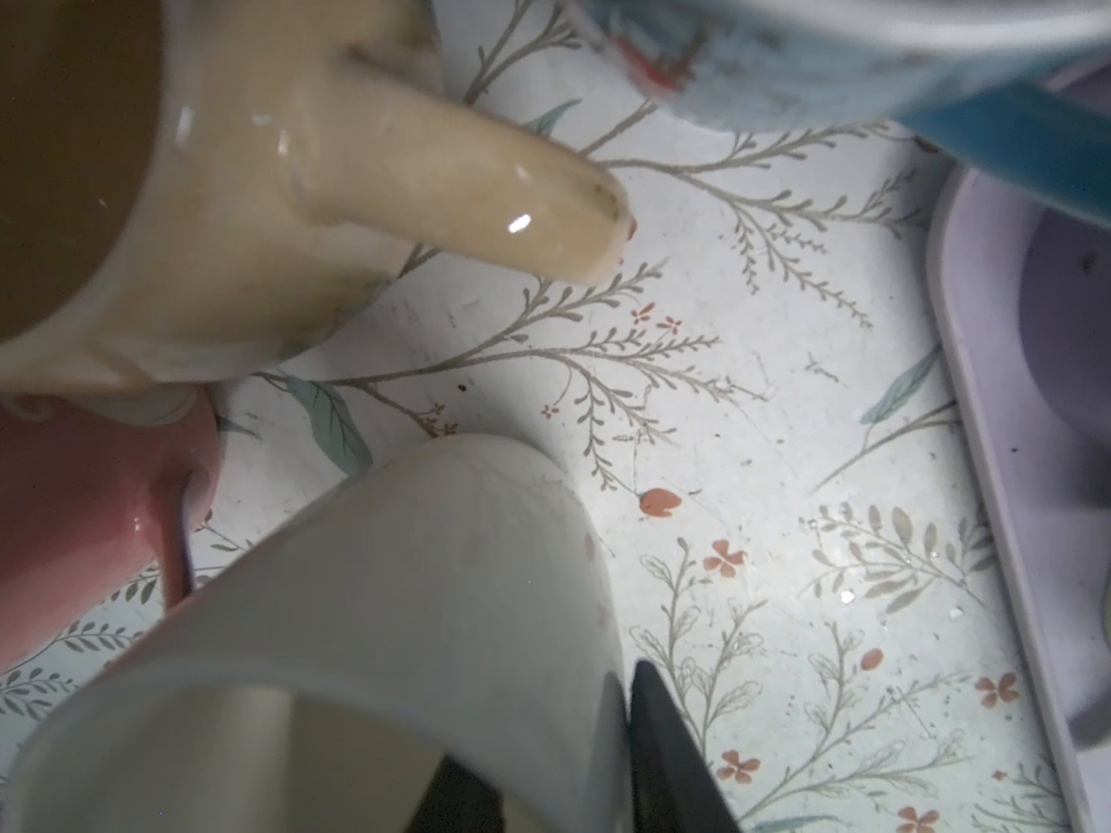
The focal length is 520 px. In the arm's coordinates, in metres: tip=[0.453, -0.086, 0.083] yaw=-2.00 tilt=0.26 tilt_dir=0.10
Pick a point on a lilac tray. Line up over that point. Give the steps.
Lilac tray: at (1064, 493)
Spot straight below the gripper: (590, 517)
Gap right in the image ≈ 0.127 m
Gap up in the image ≈ 0.014 m
Image right, in the arm's axes = (cos(yaw), sin(yaw)) = (cos(-2.00), sin(-2.00)) = (-0.416, -0.909)
Image up, in the arm's axes = (-sin(yaw), cos(yaw)) = (0.909, -0.416)
Move = gap right × image right + gap up × image up = 0.127 × (-0.416, -0.909) + 0.014 × (0.909, -0.416) = (-0.040, -0.121) m
Target = tip + move = (0.453, -0.086) + (-0.040, -0.121) = (0.413, -0.207) m
Length of the move = √((-0.040)² + (-0.121)²) = 0.127 m
Already lined up (within 0.02 m)? 0.127 ≥ 0.02, so no
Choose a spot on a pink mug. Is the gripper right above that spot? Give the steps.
Pink mug: at (1, 505)
Spot straight below the gripper: (590, 517)
Gap right in the image ≈ -0.108 m
Gap up in the image ≈ 0.029 m
Image right, in the arm's axes = (cos(yaw), sin(yaw)) = (cos(-2.00), sin(-2.00)) = (-0.416, -0.909)
Image up, in the arm's axes = (-sin(yaw), cos(yaw)) = (0.909, -0.416)
Move = gap right × image right + gap up × image up = -0.108 × (-0.416, -0.909) + 0.029 × (0.909, -0.416) = (0.071, 0.086) m
Target = tip + move = (0.453, -0.086) + (0.071, 0.086) = (0.524, 0.000) m
Length of the move = √(0.071² + 0.086²) = 0.112 m
Lined up (within 0.02 m)? 0.112 ≥ 0.02, so no
